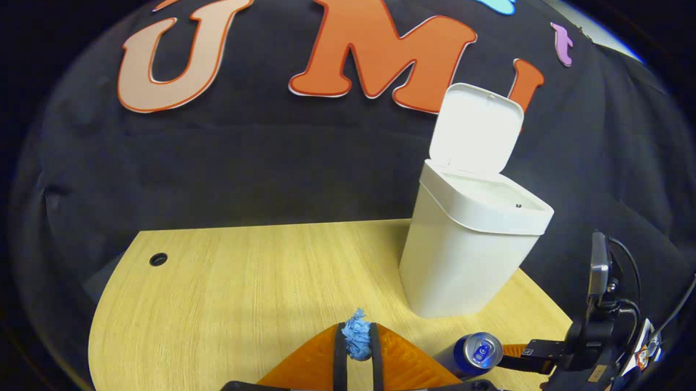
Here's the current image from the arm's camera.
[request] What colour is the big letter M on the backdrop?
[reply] The big letter M is orange.
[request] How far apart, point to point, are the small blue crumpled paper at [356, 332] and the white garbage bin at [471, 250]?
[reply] 24.7 cm.
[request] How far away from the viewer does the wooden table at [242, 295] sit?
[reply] 38.5 cm.
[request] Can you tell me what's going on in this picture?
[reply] A gripper holds a crumpled piece of material over a table with an open-lidded bin and a can, in front of a dark cloth decorated with large letters.
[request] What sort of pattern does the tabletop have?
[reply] The tabletop has a light wood-grain pattern.
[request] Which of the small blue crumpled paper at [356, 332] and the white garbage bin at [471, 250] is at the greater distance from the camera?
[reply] The white garbage bin.
